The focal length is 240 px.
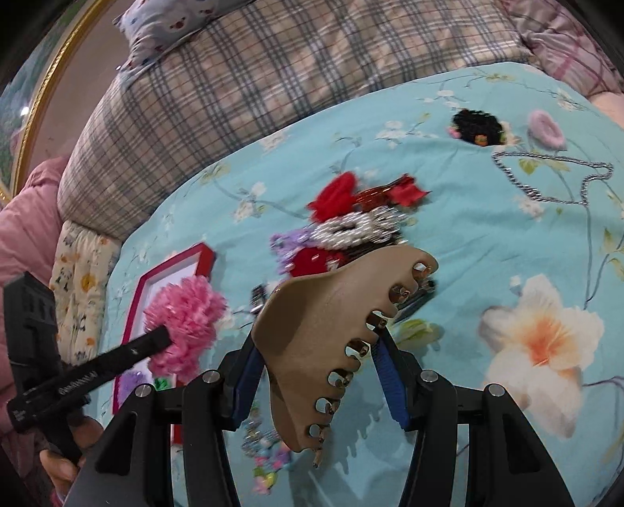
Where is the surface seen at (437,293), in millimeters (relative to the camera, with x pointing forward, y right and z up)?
(159, 92, -28)

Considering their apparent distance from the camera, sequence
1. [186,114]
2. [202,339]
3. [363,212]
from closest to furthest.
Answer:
[202,339], [363,212], [186,114]

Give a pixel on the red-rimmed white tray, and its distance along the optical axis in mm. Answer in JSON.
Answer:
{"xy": [171, 269], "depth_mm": 389}

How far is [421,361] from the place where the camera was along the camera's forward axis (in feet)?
0.448

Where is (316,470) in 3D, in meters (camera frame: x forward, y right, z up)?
(0.118, 0.002, -0.151)

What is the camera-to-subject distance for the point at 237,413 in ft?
0.215

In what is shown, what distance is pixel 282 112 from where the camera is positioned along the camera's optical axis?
1.361 ft

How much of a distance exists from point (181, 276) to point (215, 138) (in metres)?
0.284

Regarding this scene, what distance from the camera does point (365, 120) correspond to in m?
0.330

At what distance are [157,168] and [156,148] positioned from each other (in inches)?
2.12

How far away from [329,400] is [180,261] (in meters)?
0.373

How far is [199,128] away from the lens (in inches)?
16.23

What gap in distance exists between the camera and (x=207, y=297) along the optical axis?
0.177 m

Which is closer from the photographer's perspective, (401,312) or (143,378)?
(401,312)

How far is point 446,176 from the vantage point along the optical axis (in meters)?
0.210

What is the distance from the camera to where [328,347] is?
95 millimetres

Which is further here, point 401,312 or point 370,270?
point 401,312

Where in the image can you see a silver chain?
(550,190)

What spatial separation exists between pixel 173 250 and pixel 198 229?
76mm
